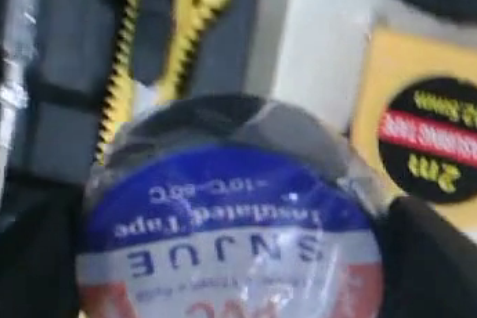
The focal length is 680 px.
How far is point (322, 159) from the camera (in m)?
0.107
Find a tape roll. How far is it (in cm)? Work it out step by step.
Pixel: (231, 268)
Edge pixels: (84, 243), (380, 252)
Size in pixels = sqrt((380 - 84)^2 + (252 - 243)^2) = 296 px
Actual size ≈ 4.6 cm
Distance from the camera = focal length * actual size / size in pixels = 680 * 4.6 / 296 = 10.6 cm
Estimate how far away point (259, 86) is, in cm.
24.6
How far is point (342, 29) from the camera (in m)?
0.238
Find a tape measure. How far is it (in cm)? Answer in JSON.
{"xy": [452, 119], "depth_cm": 21.5}
